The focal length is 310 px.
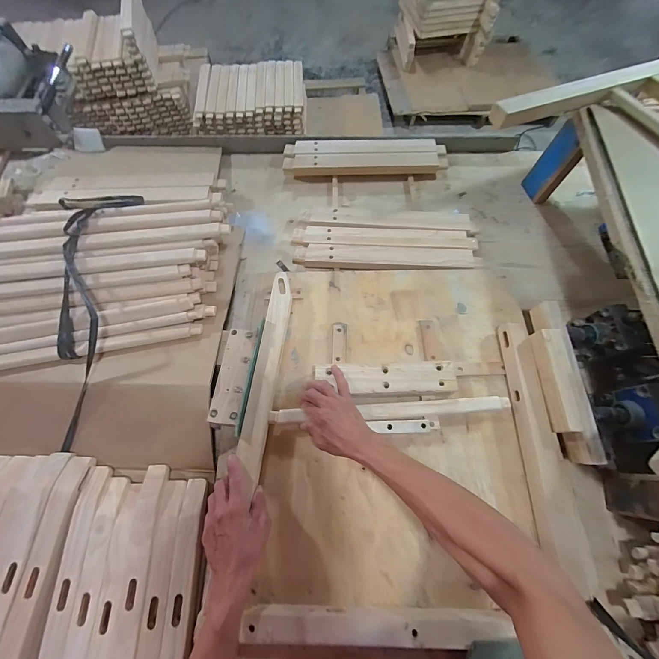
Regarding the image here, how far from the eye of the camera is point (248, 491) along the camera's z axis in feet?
1.575

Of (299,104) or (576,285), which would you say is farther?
(299,104)

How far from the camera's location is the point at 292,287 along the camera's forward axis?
2.175 feet

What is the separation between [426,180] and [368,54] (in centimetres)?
211.2

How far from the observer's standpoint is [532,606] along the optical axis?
0.283 m

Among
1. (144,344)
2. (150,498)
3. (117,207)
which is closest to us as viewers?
(150,498)

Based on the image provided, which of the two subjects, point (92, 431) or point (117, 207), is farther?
point (117, 207)

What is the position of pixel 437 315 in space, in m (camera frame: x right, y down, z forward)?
(0.226, -0.029, 0.654)

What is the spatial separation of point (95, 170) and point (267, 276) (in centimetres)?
54.7

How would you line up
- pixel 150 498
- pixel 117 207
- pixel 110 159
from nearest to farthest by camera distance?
pixel 150 498
pixel 117 207
pixel 110 159

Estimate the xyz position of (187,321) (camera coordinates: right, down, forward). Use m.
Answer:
(-0.254, -0.014, 0.558)

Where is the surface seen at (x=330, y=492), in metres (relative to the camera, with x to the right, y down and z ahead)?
(0.003, 0.277, 0.529)

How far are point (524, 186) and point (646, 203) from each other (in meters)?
0.274

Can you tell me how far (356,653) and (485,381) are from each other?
0.480 m

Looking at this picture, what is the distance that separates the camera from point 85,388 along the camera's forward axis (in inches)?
20.50

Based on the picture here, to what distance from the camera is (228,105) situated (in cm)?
154.7

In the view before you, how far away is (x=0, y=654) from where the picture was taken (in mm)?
432

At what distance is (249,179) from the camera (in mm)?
842

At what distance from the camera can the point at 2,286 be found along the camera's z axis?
0.533 m

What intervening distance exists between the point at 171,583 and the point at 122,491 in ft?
0.531

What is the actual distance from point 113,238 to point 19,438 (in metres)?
0.394

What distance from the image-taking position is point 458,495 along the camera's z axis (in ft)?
1.242

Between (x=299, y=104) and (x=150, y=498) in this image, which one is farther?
(x=299, y=104)
